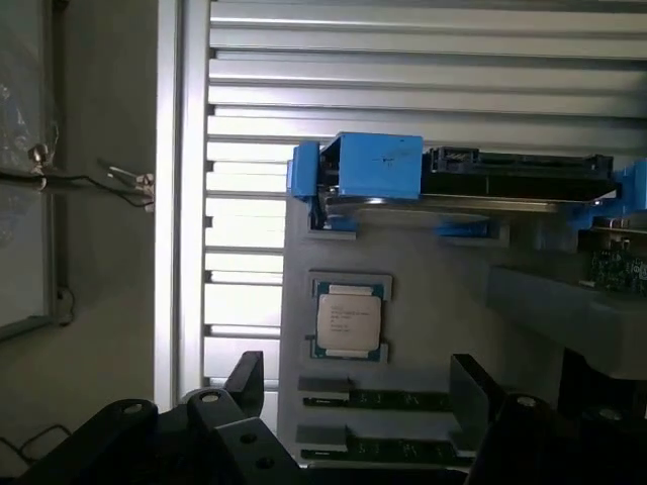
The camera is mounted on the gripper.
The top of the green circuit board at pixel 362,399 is 0.017 m above the tabletop.
